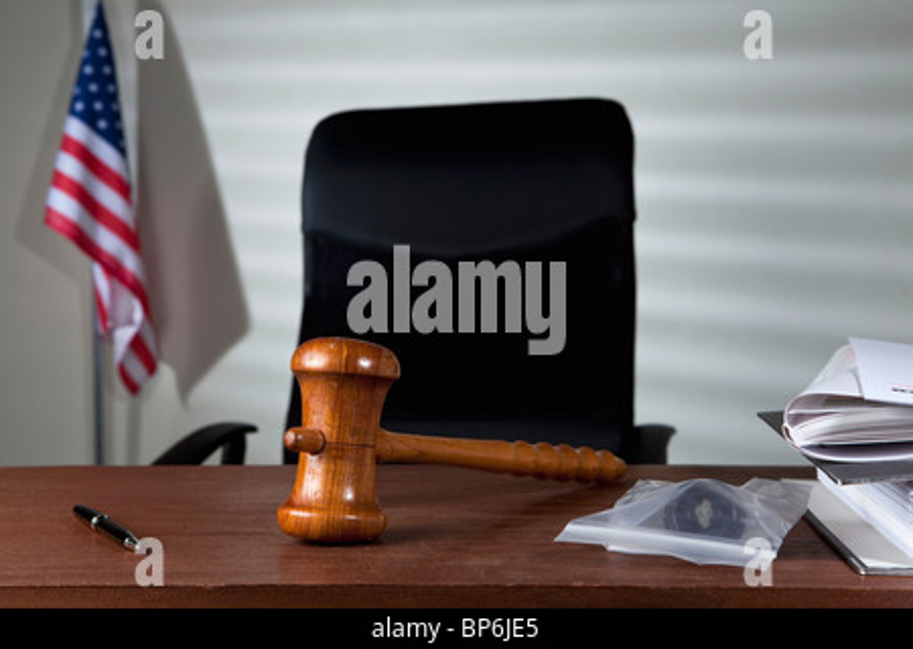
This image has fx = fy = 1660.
The black office chair at x=494, y=222 less wide than 0.3 m?
1: Yes
2: No
2
